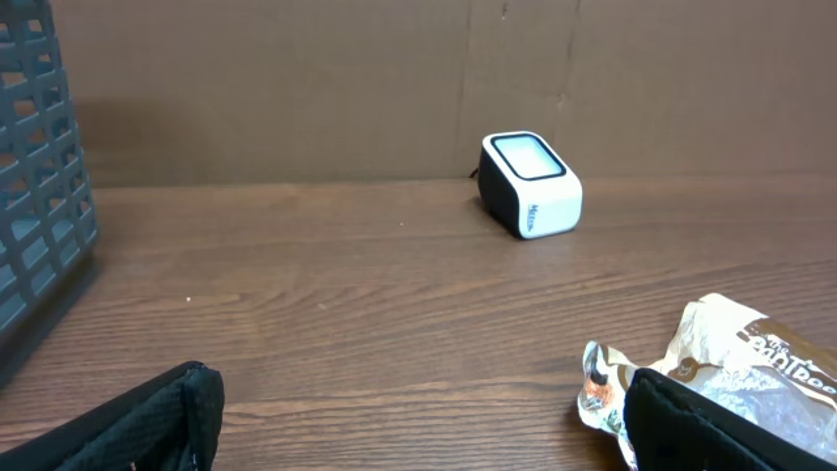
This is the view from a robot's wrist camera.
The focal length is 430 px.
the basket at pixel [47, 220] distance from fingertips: 0.35 meters
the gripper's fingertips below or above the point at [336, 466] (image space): above
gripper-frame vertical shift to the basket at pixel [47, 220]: down 0.05 meters
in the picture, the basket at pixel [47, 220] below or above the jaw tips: above
